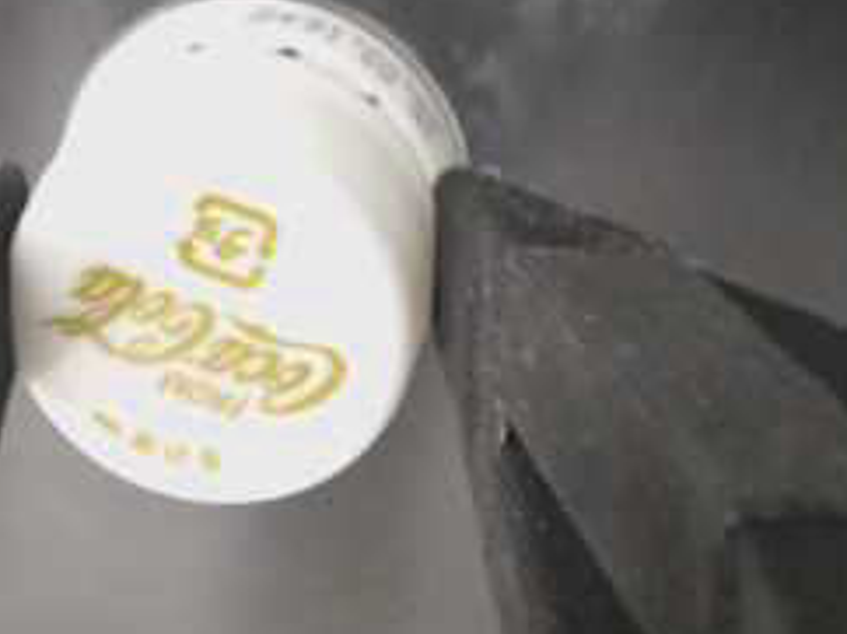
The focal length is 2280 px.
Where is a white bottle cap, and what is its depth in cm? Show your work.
Pixel: (229, 292)
Endpoints: (27, 210), (430, 286)
Size in the image = √((430 − 27)² + (286 − 210)²) = 410 px
True size ≈ 2.7 cm
Distance from the camera = focal length × true size ÷ size in the image = 2280 × 2.7 ÷ 410 = 15.0 cm
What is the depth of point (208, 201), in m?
0.149
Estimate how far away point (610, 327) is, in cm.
11.4
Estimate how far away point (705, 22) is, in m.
0.351
